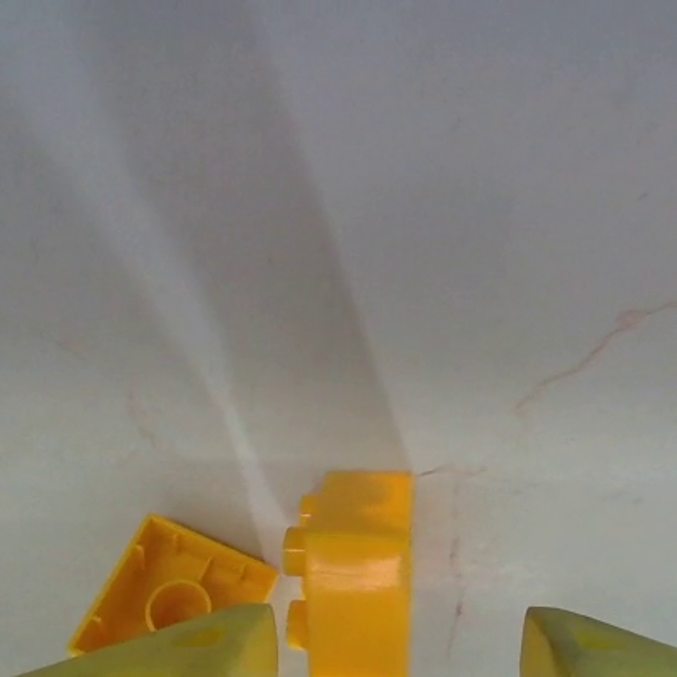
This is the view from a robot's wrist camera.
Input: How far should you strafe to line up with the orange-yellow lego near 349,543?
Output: 0.4 inches to the left or so.
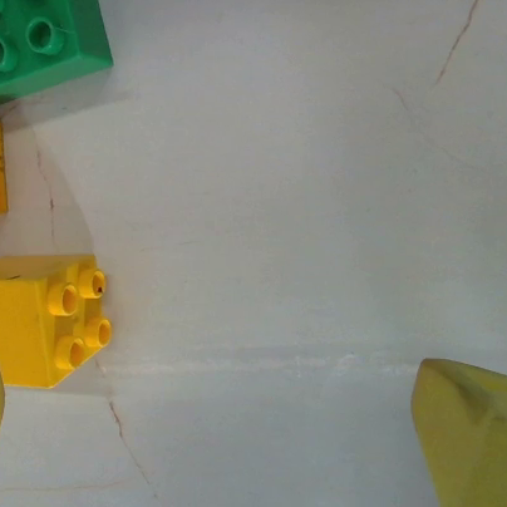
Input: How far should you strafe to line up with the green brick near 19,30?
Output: 2.1 inches to the left or so.
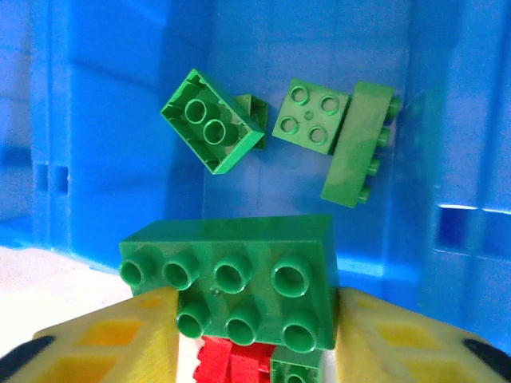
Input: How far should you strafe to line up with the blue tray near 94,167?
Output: 2.8 inches to the left or so.
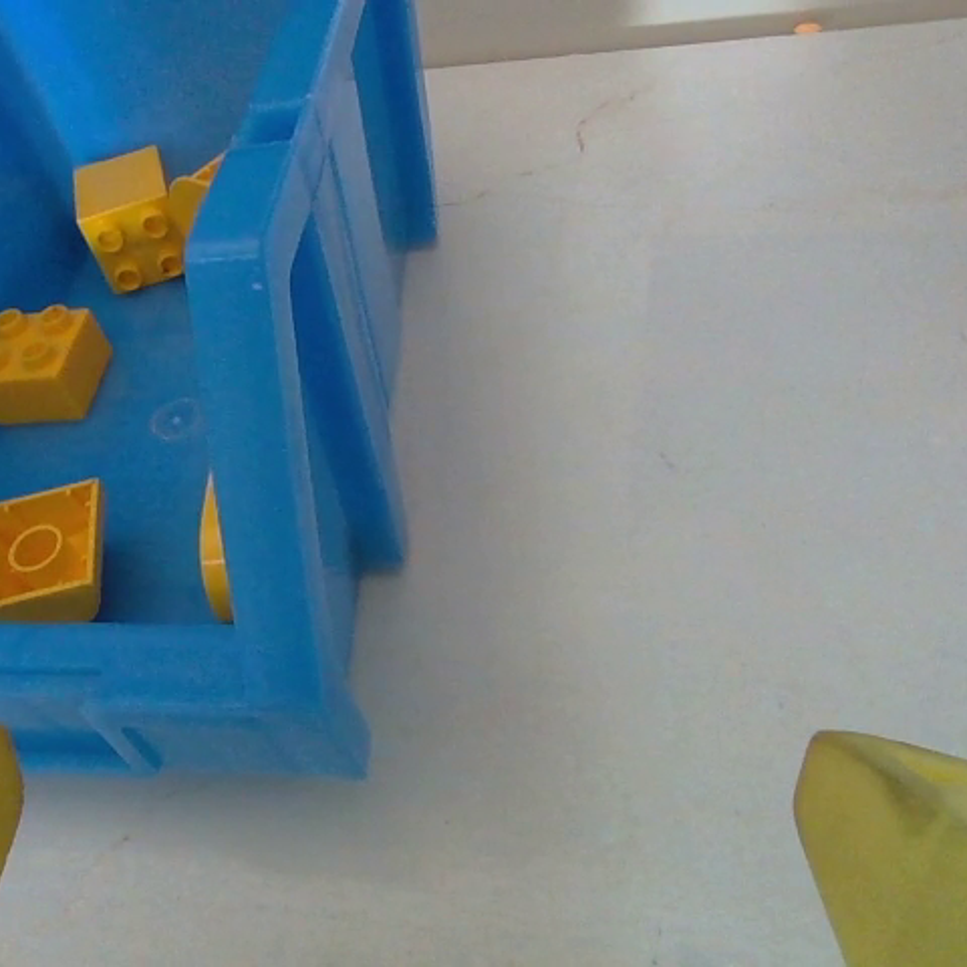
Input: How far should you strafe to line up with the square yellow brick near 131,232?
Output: 3.8 inches to the left or so.
